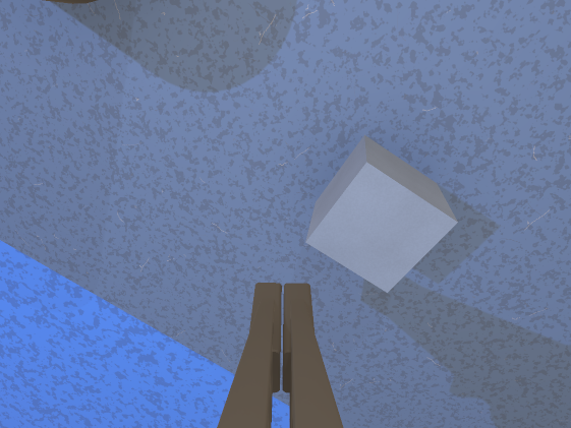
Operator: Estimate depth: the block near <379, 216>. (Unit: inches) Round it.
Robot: 6
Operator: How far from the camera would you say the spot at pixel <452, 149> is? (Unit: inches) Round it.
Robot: 7
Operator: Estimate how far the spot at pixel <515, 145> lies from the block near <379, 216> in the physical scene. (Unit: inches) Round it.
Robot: 3
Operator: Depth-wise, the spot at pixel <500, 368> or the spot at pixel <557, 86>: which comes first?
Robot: spot at pixel <557, 86>
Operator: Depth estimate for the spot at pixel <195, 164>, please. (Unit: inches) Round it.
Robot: 8
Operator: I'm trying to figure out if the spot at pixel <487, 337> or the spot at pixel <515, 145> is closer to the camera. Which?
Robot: spot at pixel <515, 145>
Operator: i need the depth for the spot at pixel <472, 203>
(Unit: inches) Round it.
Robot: 7
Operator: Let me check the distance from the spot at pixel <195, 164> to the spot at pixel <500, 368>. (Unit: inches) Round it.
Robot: 8
